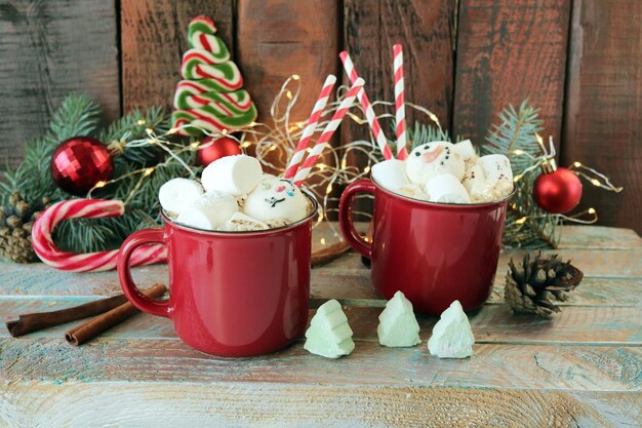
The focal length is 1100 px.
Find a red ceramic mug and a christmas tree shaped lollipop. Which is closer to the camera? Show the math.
Red ceramic mug: at (229, 285), depth ≈ 64.3 cm
Christmas tree shaped lollipop: at (209, 85), depth ≈ 87.3 cm
Depths: 64.3 < 87.3
Closer to the camera: red ceramic mug
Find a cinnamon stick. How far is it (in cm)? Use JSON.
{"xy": [62, 315], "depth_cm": 69.6}
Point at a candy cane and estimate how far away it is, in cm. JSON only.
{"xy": [87, 258], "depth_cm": 77.3}
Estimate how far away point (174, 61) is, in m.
0.88
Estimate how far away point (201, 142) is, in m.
0.88
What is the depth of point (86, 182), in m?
0.83
